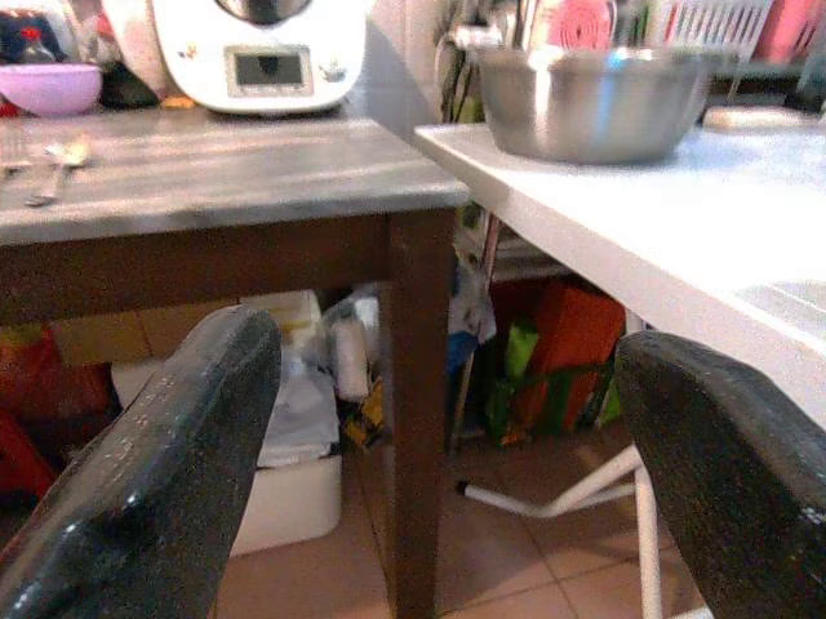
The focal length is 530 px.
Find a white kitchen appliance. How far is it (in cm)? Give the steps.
Pixel: (297, 63)
Endpoints: (164, 57), (363, 57)
Span in the image = 363 - 164 = 199 px
Actual span: about 27.4 cm
Distance = focal length * actual span / span in the image = 530 * 27.4 / 199 = 73.0 cm
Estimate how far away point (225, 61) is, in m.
0.73
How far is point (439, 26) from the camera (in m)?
0.94
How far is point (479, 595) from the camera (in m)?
0.88
